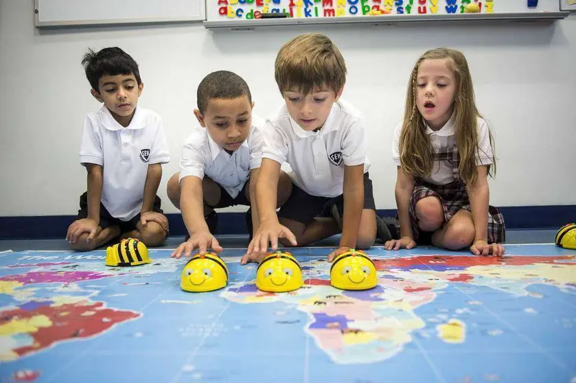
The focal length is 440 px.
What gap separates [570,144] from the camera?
7.13ft

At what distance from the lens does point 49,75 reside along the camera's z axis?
2.22 metres

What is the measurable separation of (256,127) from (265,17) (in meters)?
0.76

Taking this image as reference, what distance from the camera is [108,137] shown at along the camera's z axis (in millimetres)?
1810

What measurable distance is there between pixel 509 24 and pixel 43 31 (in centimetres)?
226

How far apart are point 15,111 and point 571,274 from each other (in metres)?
2.44

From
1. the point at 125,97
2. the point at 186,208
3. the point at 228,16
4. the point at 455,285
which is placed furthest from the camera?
the point at 228,16

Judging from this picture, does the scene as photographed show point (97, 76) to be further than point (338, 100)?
Yes

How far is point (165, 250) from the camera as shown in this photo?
1681 mm

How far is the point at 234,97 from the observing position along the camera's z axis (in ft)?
4.34

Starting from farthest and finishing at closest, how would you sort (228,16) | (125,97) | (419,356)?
(228,16) → (125,97) → (419,356)

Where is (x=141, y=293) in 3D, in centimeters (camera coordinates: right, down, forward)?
(-33, 23, 101)

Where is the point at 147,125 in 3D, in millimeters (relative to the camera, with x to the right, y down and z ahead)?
(-583, -273, 1853)

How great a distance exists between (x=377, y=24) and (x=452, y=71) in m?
0.72

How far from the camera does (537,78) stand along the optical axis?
7.04ft

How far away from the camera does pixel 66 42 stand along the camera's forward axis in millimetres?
2197

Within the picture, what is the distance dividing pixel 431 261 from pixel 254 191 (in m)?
0.59

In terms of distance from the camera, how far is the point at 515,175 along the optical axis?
2.19 meters

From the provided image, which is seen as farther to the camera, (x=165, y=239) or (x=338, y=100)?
(x=165, y=239)

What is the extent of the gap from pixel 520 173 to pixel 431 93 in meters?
0.98

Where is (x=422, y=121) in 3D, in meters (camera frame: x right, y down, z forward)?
(0.48, -0.25, 1.59)

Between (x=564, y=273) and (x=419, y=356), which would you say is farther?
(x=564, y=273)

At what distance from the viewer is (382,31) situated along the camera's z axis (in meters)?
2.12
